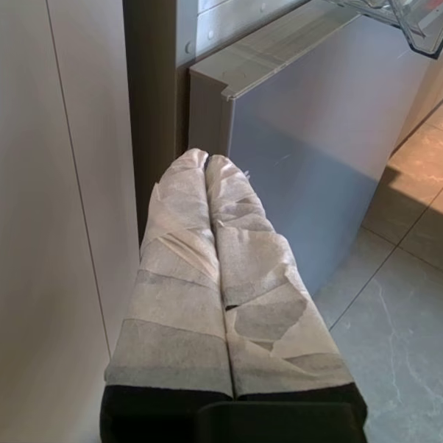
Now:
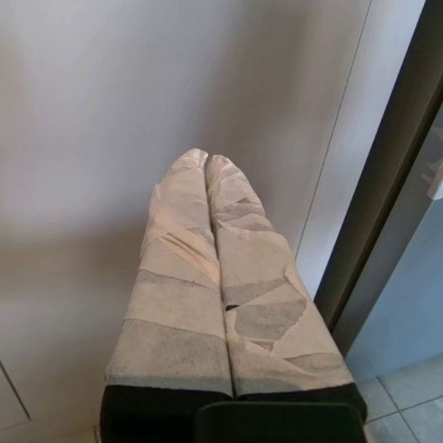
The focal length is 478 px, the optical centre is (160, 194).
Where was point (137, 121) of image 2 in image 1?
out of view
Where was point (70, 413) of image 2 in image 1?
out of view
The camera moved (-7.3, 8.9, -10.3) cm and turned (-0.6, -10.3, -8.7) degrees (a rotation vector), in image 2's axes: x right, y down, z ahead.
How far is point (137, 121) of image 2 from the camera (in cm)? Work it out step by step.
Same point in image 1: out of view, so can't triangulate
Depth by eye: about 48.5 cm
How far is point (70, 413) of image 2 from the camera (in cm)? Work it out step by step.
Same point in image 1: out of view, so can't triangulate
Depth by eye: about 97.9 cm
